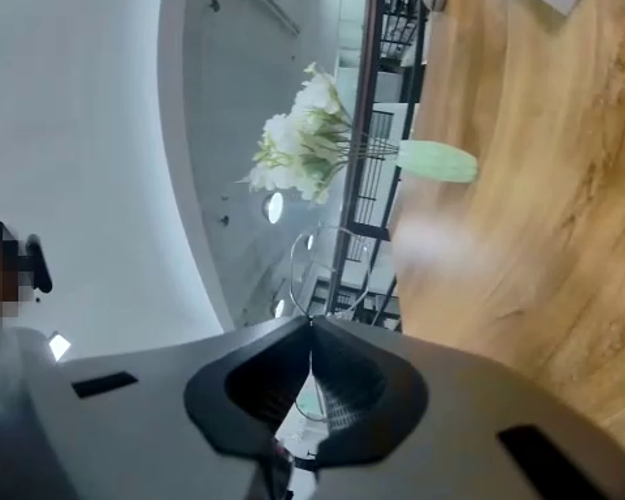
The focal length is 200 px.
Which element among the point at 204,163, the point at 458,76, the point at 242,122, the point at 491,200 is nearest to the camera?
the point at 491,200

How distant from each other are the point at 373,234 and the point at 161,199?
5.156ft

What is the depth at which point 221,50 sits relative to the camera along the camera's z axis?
2.134 meters

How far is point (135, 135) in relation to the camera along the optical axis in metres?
1.008

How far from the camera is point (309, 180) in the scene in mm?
230

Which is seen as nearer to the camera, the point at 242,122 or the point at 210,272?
the point at 210,272

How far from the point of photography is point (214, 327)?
7.753 feet

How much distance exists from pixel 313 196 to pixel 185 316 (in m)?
3.224

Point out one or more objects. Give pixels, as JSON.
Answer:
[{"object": "glasses", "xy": [296, 255]}]

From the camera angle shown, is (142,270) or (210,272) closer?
(210,272)

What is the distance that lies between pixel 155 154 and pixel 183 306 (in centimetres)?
208.8

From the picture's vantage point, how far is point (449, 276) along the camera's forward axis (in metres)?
0.285

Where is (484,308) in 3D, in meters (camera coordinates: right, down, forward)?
(0.200, 0.075, 0.188)

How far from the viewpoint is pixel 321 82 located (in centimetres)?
17.3

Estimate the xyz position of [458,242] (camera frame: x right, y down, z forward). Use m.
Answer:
(0.229, -0.007, 0.271)

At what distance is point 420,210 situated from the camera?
457 millimetres

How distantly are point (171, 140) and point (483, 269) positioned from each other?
1577 millimetres

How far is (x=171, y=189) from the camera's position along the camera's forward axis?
118.2 cm
